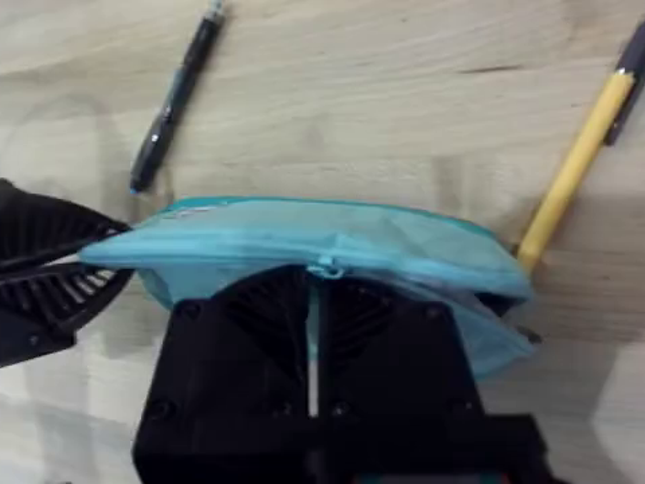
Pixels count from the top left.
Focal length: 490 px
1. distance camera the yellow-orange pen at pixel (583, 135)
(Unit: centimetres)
23.4 cm.
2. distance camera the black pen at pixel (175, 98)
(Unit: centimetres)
33.6 cm.
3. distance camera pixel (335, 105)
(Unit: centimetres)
29.6 cm.
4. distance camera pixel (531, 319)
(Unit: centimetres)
24.8 cm.
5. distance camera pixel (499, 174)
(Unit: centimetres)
25.7 cm.
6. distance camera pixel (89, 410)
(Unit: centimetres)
36.6 cm.
